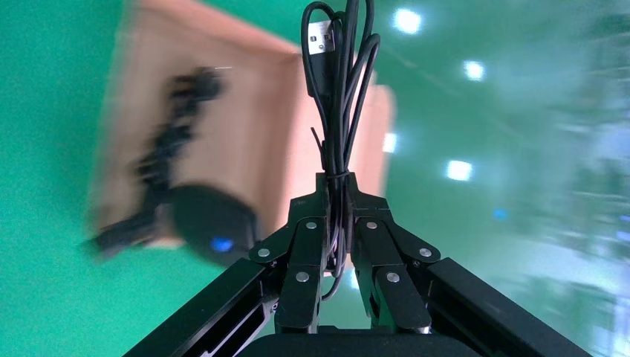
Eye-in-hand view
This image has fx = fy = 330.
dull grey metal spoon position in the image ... No dull grey metal spoon in view
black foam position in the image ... Not in this picture
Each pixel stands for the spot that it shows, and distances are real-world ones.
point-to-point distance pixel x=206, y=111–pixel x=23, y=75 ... 14.9 cm
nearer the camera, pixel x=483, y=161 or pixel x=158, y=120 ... Pixel x=158, y=120
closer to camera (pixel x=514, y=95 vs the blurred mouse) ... The blurred mouse
